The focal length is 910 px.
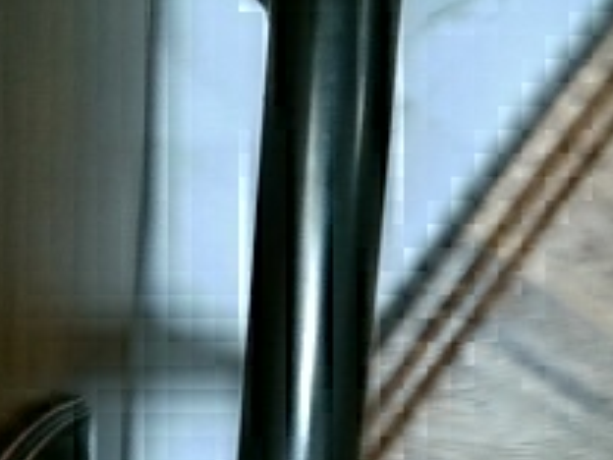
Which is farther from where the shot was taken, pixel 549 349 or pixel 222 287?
pixel 222 287

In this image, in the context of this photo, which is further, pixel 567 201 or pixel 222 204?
pixel 222 204

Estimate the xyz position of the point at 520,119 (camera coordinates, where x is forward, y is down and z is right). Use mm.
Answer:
(214, -26, 51)

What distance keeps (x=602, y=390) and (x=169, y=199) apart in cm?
11.4

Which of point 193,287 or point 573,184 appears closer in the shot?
point 573,184

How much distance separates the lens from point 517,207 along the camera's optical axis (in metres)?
0.21

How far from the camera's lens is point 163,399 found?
9.38 inches

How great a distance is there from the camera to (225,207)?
230 mm

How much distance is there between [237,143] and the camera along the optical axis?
22.7 cm

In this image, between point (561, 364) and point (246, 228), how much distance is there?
83 millimetres

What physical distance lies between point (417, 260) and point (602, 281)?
0.04m

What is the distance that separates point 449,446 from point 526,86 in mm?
87

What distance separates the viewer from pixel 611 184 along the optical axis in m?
0.20

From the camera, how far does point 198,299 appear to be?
0.23 m

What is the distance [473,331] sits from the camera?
21.2 cm

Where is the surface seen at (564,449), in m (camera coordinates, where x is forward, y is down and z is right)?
(0.213, 0.051, 0.060)

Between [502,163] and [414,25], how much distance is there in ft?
0.13

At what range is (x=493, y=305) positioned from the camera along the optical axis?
0.21 metres

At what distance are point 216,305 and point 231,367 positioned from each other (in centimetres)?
1.7

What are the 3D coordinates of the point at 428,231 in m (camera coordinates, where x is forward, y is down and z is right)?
(0.220, 0.000, 0.030)

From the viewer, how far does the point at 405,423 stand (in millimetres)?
217
